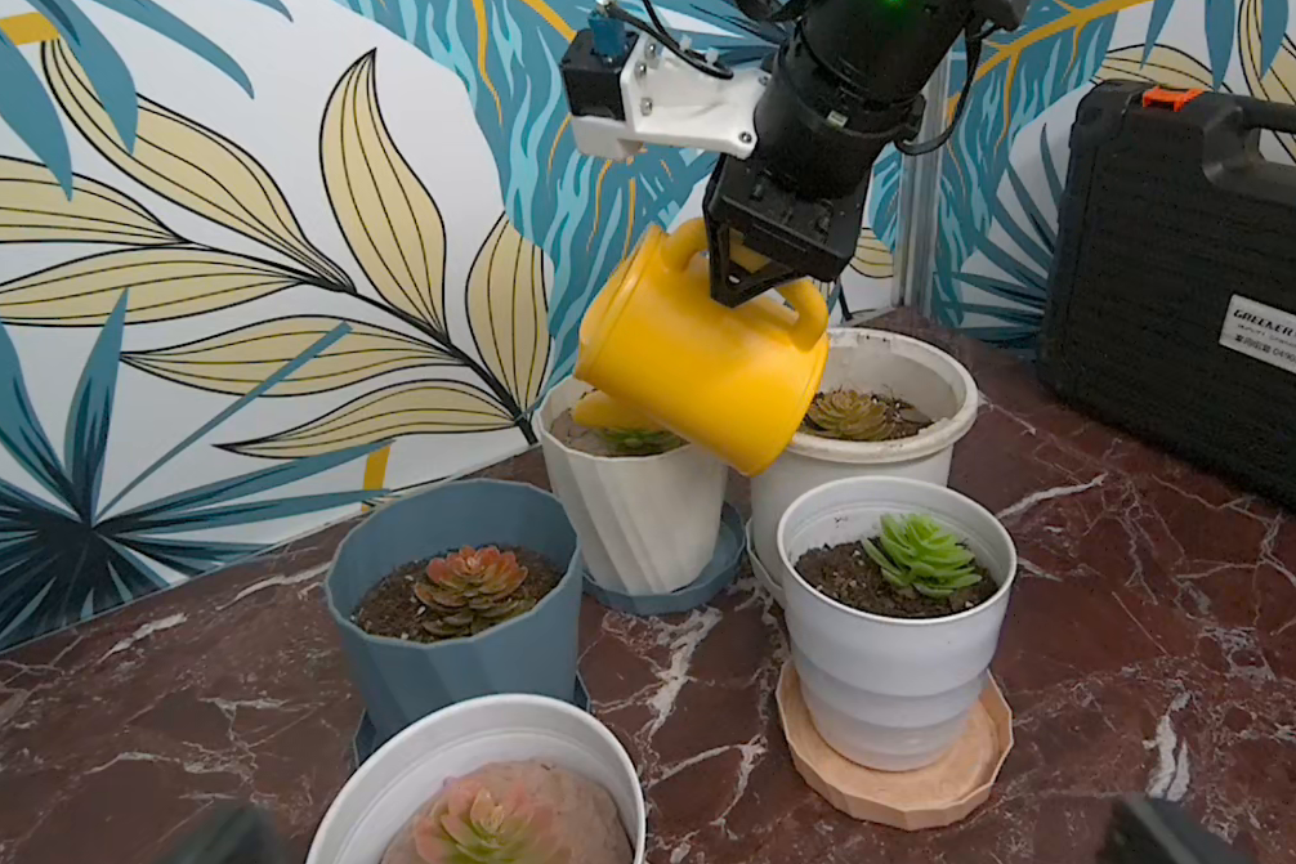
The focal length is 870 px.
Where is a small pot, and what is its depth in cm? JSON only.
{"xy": [890, 674], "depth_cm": 44.4}
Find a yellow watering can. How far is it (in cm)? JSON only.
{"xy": [719, 372], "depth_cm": 46.6}
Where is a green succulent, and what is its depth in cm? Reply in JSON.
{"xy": [487, 845], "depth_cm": 33.6}
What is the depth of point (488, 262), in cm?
76.4
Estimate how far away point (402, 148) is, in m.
0.691
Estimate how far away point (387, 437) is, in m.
0.754
